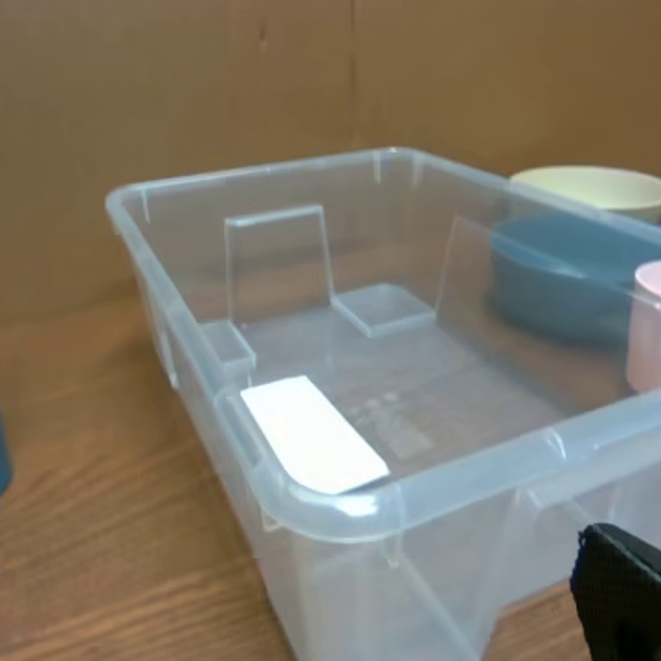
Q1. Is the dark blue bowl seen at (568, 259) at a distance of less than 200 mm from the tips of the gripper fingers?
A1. No.

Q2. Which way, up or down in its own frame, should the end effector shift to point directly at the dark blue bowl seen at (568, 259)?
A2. Down.

